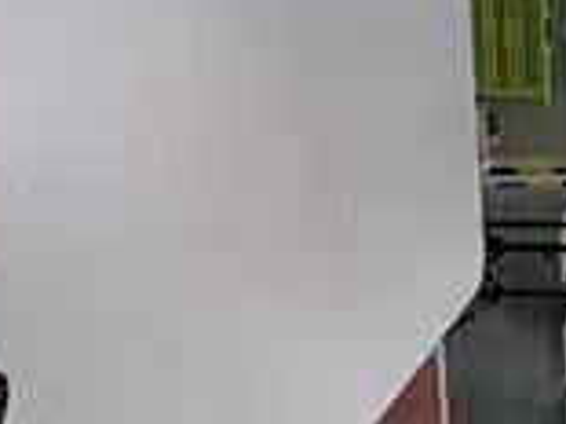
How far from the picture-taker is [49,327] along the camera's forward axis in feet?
0.826

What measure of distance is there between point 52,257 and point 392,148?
0.329 meters

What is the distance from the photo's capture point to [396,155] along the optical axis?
54.7cm

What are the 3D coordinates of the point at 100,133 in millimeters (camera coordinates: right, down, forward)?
(-62, -27, 272)

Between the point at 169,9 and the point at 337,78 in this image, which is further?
the point at 337,78

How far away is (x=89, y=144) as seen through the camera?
0.875ft

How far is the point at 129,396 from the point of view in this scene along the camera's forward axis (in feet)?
0.949

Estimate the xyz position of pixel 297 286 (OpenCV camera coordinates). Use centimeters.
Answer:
(0.8, 3.8, 40.9)

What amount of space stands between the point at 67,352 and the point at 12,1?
0.110 meters

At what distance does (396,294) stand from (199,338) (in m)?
0.245

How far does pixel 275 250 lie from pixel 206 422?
9.1 centimetres

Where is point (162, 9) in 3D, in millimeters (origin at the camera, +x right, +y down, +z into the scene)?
(-46, -78, 302)

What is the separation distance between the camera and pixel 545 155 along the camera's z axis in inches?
88.07

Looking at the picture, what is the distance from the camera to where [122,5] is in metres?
0.279

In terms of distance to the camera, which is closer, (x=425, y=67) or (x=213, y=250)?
(x=213, y=250)

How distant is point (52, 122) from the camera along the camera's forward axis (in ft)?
0.824

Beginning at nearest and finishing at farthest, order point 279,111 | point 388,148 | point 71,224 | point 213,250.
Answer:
point 71,224 < point 213,250 < point 279,111 < point 388,148

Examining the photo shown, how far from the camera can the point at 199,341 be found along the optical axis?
33.0 cm

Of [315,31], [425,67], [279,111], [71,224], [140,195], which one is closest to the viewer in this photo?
[71,224]

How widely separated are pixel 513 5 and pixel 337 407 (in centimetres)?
164.7

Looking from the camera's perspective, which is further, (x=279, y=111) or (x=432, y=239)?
(x=432, y=239)

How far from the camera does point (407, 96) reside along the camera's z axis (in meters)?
0.568

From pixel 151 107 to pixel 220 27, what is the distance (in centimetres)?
6.3
